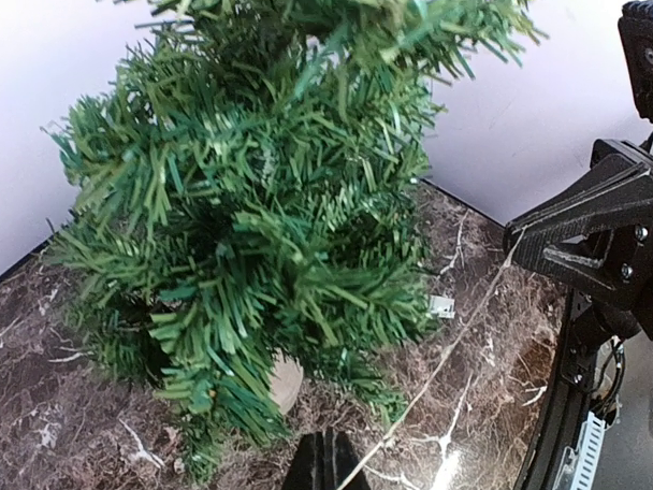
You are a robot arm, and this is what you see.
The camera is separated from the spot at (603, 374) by 442 mm.
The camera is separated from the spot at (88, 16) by 352 mm.
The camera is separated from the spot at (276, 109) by 122 mm.
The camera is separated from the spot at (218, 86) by 116 mm.
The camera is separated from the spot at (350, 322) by 142 mm.
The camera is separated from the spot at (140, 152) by 100 mm.
